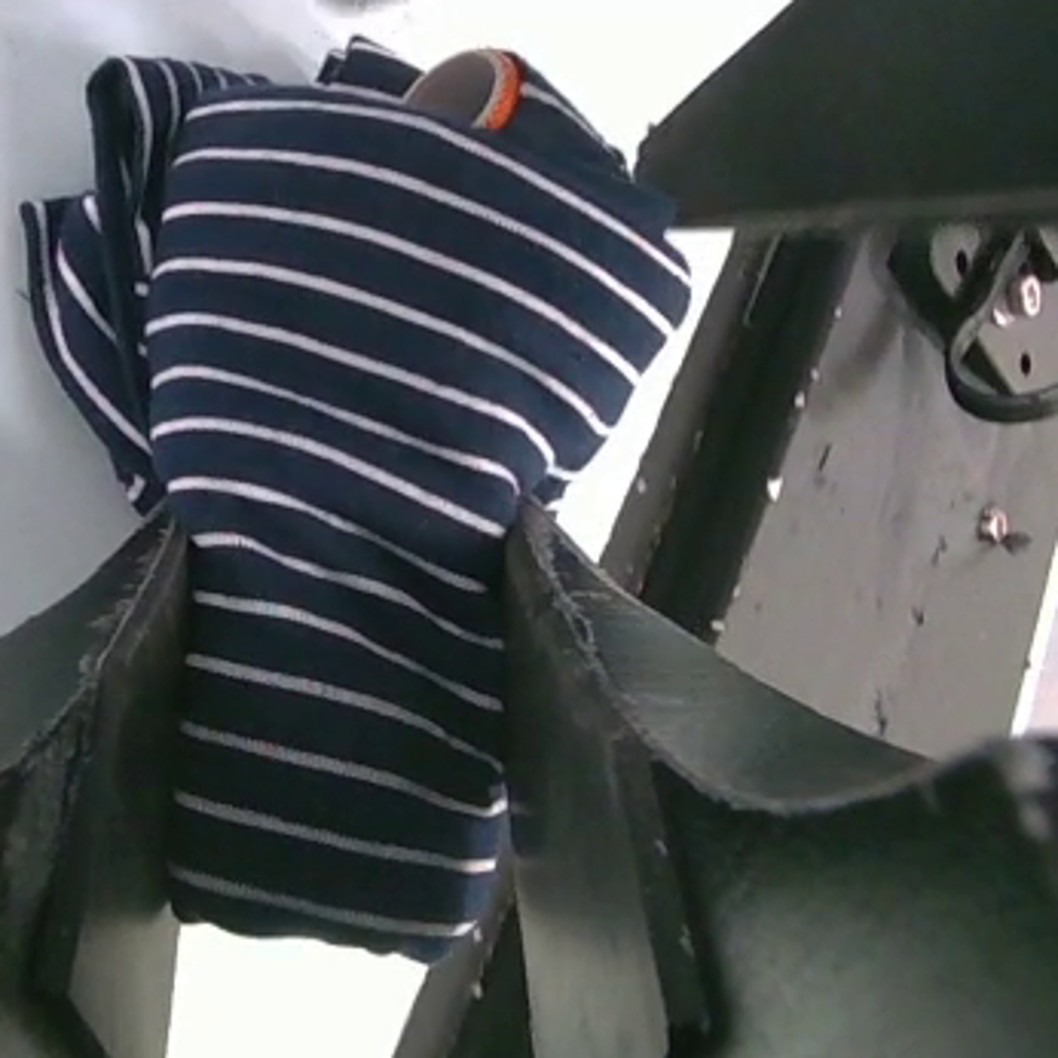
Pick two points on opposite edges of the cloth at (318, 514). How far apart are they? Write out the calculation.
Physical span ≈ 10.6 cm
Edges: (259, 932), (385, 52)
Span in pixels = √((385 − 259)² + (932 − 52)²) = 889 px
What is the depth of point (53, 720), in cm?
8.1
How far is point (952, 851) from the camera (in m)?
0.042
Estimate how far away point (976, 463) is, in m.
0.286
